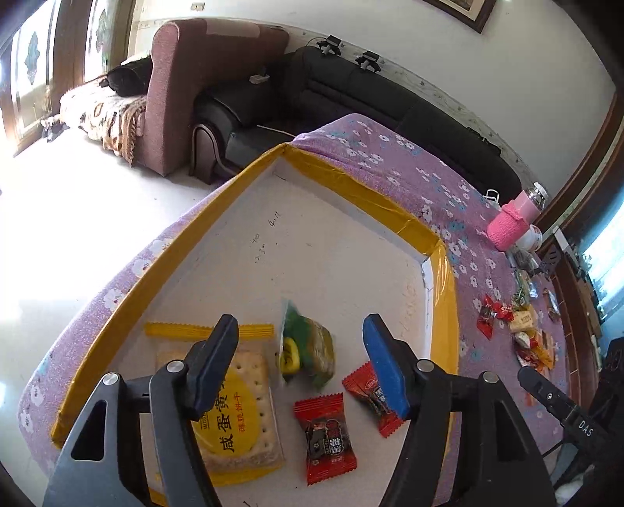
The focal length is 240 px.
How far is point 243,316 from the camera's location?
0.160 metres

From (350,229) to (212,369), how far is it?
208 mm

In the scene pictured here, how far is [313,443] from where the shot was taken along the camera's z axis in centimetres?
11.3

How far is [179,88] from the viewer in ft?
2.700

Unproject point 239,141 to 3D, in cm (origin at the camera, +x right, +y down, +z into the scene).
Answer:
(-28.8, -54.1, 102.3)

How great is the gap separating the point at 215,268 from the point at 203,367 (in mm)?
104

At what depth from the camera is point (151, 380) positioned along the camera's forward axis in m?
0.062

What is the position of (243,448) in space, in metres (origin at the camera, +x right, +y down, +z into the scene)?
(-0.030, 0.103, 0.096)

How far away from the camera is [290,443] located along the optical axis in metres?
0.118

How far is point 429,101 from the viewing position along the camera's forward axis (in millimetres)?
1182

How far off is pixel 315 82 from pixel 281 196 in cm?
135.7

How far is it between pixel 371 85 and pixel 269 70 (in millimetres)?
655

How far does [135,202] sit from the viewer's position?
1047 mm

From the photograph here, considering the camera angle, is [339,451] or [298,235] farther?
[298,235]

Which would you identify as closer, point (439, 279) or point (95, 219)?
point (439, 279)

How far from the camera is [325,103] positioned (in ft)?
3.966

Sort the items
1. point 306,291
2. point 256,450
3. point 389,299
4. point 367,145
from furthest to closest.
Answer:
point 367,145 → point 389,299 → point 306,291 → point 256,450

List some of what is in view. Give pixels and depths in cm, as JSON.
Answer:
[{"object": "green snack", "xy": [312, 347], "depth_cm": 13.5}, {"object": "yellow cracker pack", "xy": [242, 402], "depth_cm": 11.2}, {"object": "black sofa", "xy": [389, 93], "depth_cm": 111.5}, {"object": "pink armchair", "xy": [183, 86], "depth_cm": 83.3}]
